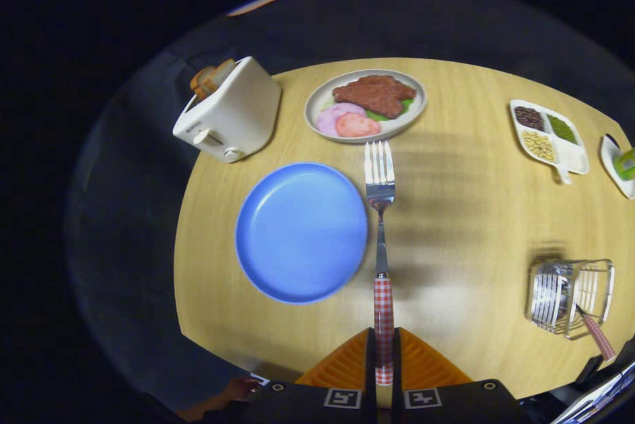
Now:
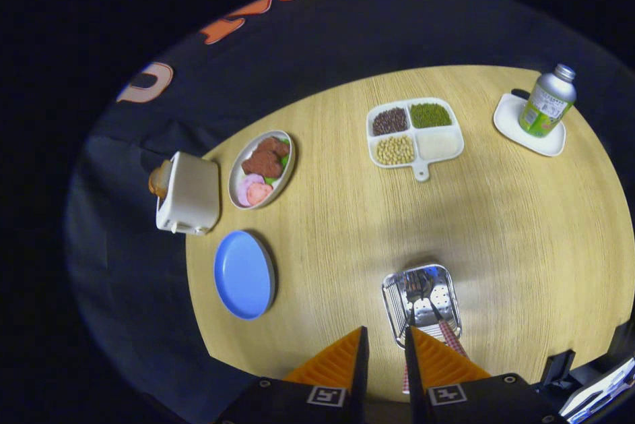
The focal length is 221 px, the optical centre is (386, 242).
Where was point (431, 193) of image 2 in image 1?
[563, 197]
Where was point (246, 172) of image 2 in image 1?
[338, 100]
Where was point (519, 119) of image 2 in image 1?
[614, 161]
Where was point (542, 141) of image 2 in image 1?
[624, 184]
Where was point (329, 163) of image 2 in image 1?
[467, 128]
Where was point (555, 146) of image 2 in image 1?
[631, 192]
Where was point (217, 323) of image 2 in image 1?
[208, 291]
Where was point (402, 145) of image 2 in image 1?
[545, 145]
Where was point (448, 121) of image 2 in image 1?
[575, 141]
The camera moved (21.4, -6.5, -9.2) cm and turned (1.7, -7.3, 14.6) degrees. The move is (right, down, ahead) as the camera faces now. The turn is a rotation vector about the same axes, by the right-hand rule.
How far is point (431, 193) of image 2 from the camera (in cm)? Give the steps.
Match in image 1: (563, 197)
Lens distortion: too large to triangulate
Depth by eye ≈ 31.6 cm
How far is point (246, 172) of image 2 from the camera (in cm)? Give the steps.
Match in image 1: (338, 100)
Lens distortion: too large to triangulate
Depth by eye ≈ 41.8 cm
